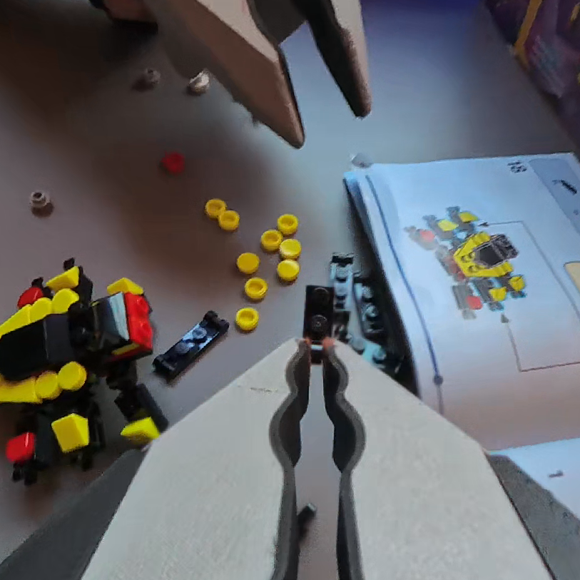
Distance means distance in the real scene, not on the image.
Q1. Please determine how far apart the point at (85, 472) and the point at (202, 379) are.
A1. 4.8 cm

Q2. How far is the point at (455, 316) from where the picture was taken?
A2. 18.8 cm

Q3. How much more depth does the point at (138, 192) have than the point at (202, 379)?
A3. 4.8 cm

Q4. How much distance lies between the point at (61, 251) and the point at (160, 294), point to point?
A4. 4.2 cm

Q5. Say the depth of the point at (61, 251).
A5. 22.6 cm

Q6. Can you tell me whether the point at (451, 131) or the point at (85, 472) is closer to the camera?
A6. the point at (85, 472)

Q7. depth of the point at (160, 294)
A7. 21.5 cm

